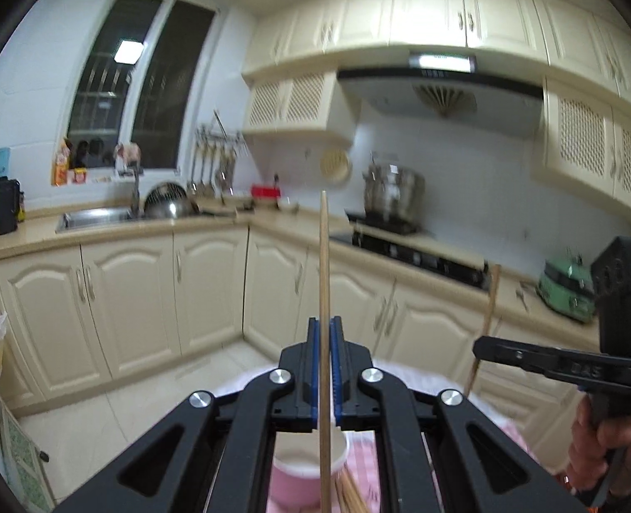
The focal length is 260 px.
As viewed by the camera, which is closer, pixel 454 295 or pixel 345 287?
pixel 454 295

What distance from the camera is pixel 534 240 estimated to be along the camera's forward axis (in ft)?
3.159

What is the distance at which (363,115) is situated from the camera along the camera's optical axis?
1.441 m

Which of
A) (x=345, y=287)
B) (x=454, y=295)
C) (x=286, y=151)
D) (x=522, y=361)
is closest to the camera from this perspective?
(x=522, y=361)

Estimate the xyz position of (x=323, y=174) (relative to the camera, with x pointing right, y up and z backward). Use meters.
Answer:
(0.052, 0.545, -1.650)

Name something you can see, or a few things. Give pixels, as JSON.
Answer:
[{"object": "wooden chopstick", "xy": [324, 274]}, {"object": "pink cup", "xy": [307, 470]}]

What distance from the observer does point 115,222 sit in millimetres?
863

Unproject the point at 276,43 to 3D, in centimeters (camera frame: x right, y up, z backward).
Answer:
(-26.5, 140.7, -124.1)

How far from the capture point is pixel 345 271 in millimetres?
1017

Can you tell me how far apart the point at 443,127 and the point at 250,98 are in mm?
1353

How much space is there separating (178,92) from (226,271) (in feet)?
4.133

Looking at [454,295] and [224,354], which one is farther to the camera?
[224,354]

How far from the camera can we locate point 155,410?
33.75 inches

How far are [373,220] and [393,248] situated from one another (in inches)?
6.58

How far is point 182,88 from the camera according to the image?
50.57 inches

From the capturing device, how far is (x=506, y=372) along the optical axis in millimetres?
648

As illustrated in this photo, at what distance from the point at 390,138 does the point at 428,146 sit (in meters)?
0.240

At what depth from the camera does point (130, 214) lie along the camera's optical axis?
3.606 feet
